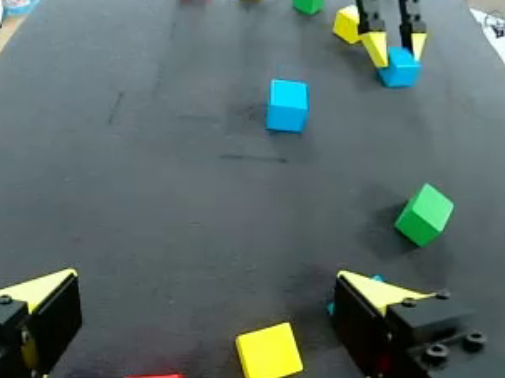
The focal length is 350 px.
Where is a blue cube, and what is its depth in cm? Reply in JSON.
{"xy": [286, 107], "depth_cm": 27.3}
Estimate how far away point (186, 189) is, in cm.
26.4
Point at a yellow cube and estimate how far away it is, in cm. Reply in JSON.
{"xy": [268, 353], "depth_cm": 16.8}
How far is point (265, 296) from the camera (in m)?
0.21
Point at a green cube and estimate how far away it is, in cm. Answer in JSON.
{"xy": [425, 216], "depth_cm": 21.1}
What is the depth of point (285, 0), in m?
0.42
